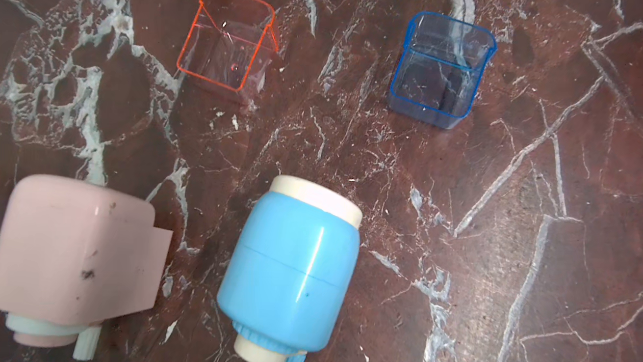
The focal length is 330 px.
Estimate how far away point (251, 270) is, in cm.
14.2
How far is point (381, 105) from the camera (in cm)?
23.7
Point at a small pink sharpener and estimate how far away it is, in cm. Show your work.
Position in the image: (78, 258)
Endpoints: (55, 346), (99, 186)
Size in pixels = sqrt((99 - 55)^2 + (346 - 186)^2) = 166 px
Physical size: about 7.8 cm
Distance = focal length * physical size / size in pixels = 330 * 7.8 / 166 = 15.5 cm
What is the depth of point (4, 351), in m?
0.232
